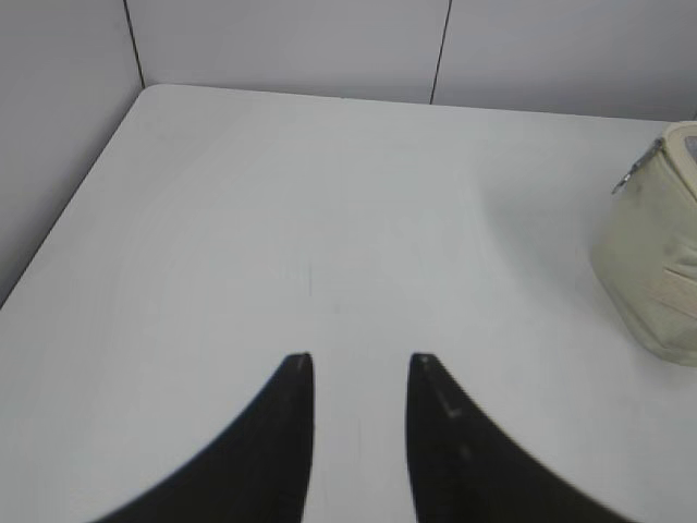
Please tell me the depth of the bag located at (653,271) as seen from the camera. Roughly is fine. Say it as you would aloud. forty centimetres
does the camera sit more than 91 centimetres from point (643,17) no
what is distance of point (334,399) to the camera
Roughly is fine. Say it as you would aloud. thirty-seven centimetres
